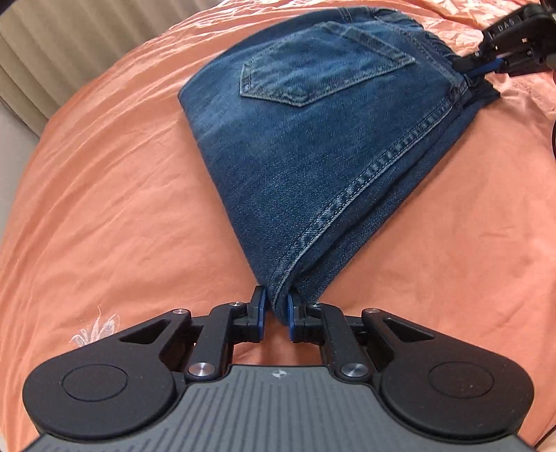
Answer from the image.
[request] Does this frame include the orange bedsheet? Reply YES or NO.
[reply] YES.
[request] What's the camera's distance to the spot at x=479, y=170 in meters?
[reply] 0.169 meters.
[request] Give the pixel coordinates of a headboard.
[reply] I can't spot any headboard.
